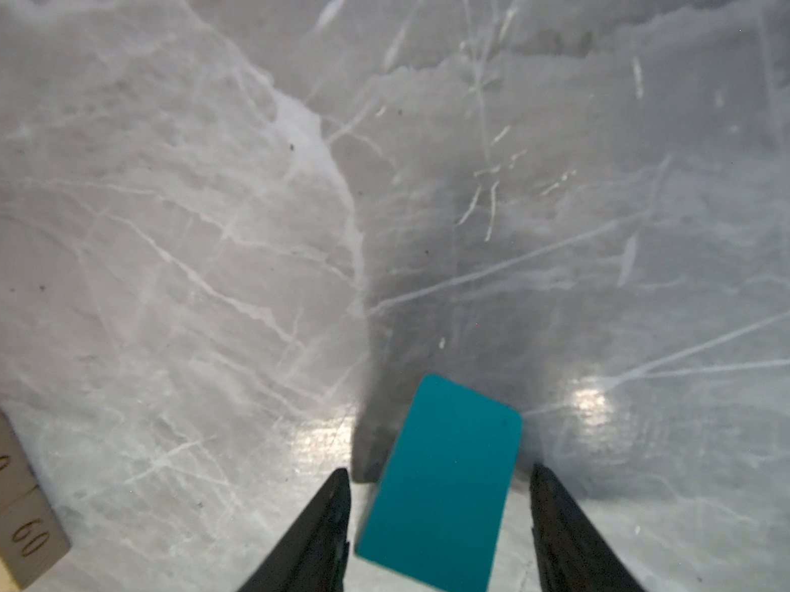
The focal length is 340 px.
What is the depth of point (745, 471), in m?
0.092
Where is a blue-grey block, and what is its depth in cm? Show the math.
Pixel: (429, 535)
Opposite edges: (387, 463), (503, 507)
Span in pixels = √((503 - 387)² + (507 - 463)²) = 124 px
Real span ≈ 2.9 cm
Distance from the camera = focal length · real span / span in pixels = 340 · 2.9 / 124 = 8.0 cm
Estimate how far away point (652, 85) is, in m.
0.073
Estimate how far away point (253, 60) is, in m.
0.078
